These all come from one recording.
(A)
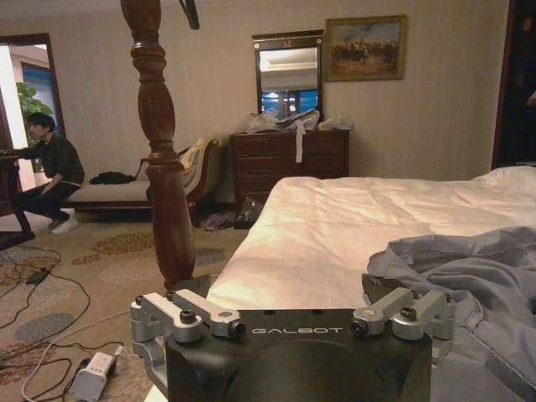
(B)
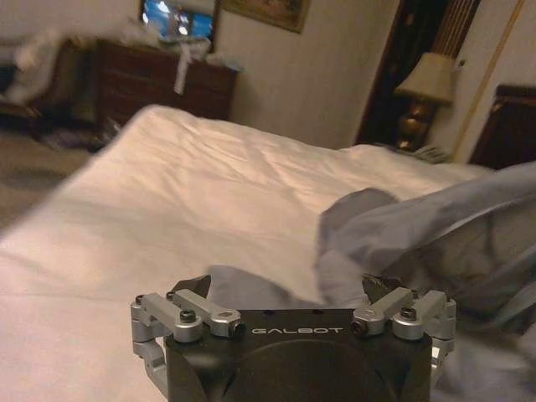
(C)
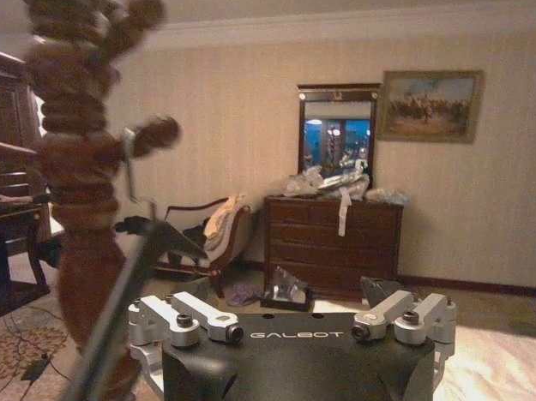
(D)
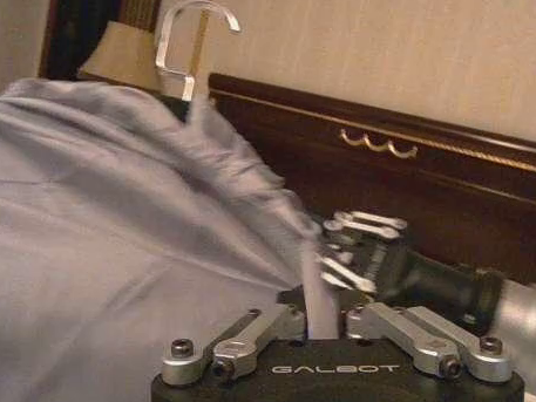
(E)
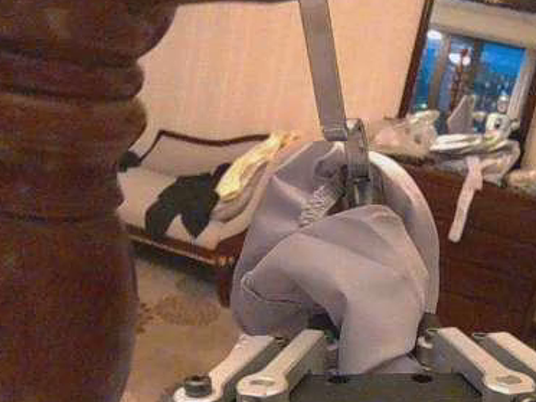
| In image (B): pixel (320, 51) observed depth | 3.55m. |
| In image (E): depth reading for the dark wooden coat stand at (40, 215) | 0.25m. |
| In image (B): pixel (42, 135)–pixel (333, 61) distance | 2.93m. |
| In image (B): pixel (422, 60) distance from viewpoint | 2.47m. |
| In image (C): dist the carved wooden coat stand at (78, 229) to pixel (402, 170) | 3.22m. |
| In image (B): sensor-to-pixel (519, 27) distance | 2.12m. |
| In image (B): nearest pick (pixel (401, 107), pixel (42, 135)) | Pixel (42, 135). |
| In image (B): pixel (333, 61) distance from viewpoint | 3.62m. |
